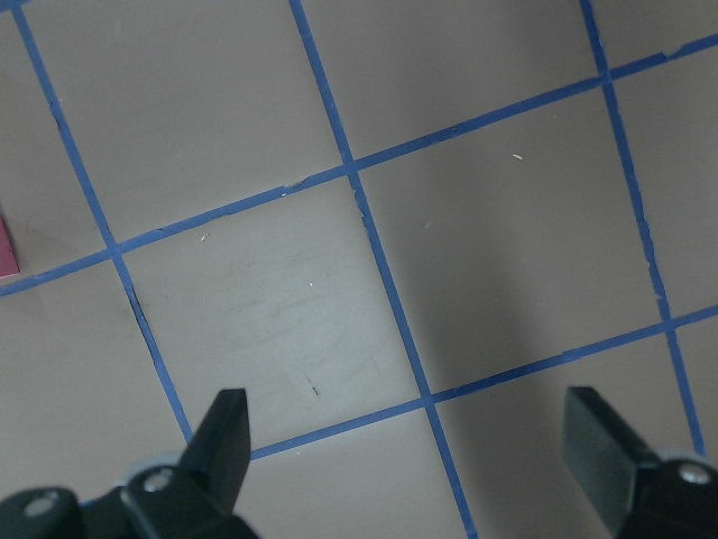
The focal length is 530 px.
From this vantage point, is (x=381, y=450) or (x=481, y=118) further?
(x=381, y=450)

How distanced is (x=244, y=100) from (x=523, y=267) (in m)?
0.300

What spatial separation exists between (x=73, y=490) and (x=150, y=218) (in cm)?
29.7

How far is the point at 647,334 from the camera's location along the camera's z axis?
501 mm

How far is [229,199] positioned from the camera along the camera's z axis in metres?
0.489

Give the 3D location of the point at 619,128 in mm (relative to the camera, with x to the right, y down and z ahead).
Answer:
(226, -125, 471)

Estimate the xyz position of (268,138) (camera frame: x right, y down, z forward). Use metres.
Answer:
(-0.091, -0.118, 0.480)

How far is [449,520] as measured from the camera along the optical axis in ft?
1.757

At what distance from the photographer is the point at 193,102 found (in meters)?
0.476

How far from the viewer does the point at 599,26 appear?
0.458 m

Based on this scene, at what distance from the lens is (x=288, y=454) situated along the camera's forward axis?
52.8 cm

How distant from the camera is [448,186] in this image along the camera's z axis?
0.483 meters

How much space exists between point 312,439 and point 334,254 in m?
0.189

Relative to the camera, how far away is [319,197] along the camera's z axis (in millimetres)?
487

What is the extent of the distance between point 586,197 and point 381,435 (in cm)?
30.0

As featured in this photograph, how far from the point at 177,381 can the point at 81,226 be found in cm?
17.4

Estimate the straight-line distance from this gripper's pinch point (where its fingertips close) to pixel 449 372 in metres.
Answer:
0.364

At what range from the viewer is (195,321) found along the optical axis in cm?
50.9

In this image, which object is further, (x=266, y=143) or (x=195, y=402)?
(x=195, y=402)

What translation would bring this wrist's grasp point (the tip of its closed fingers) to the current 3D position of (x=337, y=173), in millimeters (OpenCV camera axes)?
(-40, -125, 324)

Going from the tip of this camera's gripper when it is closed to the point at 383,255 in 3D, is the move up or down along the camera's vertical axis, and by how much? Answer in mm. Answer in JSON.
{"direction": "up", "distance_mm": 50}

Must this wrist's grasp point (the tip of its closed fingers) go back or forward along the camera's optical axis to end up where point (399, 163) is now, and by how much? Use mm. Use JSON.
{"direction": "forward", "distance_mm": 321}

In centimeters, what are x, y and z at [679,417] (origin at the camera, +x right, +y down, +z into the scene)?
(30.6, 14.7, 51.4)

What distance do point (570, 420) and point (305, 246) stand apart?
1.241 ft

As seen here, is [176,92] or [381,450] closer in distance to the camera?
[176,92]
